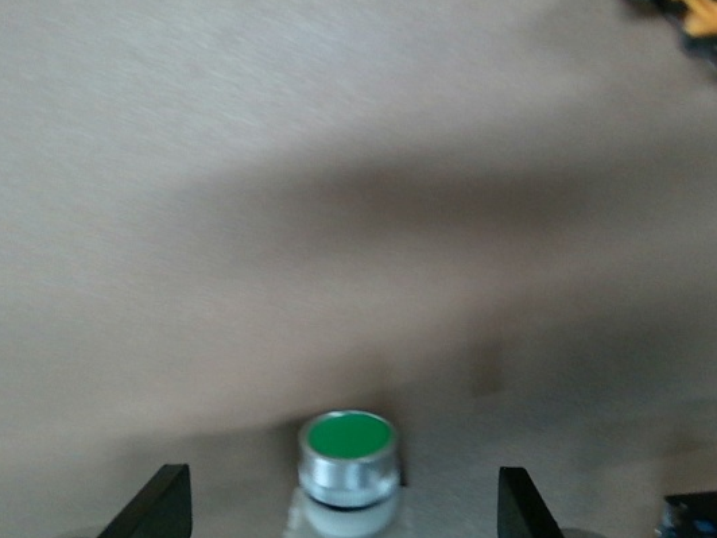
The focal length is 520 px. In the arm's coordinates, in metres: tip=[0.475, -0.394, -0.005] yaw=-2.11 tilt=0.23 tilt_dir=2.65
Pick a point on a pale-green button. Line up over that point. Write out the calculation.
Pale-green button: pixel (345, 496)
Where the gripper would land: (346, 478)
Gap right in the picture ≈ 0.001 m
Gap up in the picture ≈ 0.009 m, ignoring height (the point only appears below the landing spot because of the viewpoint)
Picture right, in the arm's axes = (cos(yaw), sin(yaw)) = (cos(-2.11), sin(-2.11)) = (-0.513, -0.858)
Picture up, in the arm's axes = (-sin(yaw), cos(yaw)) = (0.858, -0.513)
Move = gap right · picture right + gap up · picture up = 0.001 · (-0.513, -0.858) + 0.009 · (0.858, -0.513) = (0.007, -0.005) m
Goal = tip + move = (0.475, -0.394) + (0.007, -0.005) = (0.482, -0.399) m
Length of the move = √(0.007² + (-0.005)²) = 0.009 m
Lined up before the move (within 0.02 m)? 0.009 < 0.02, so yes
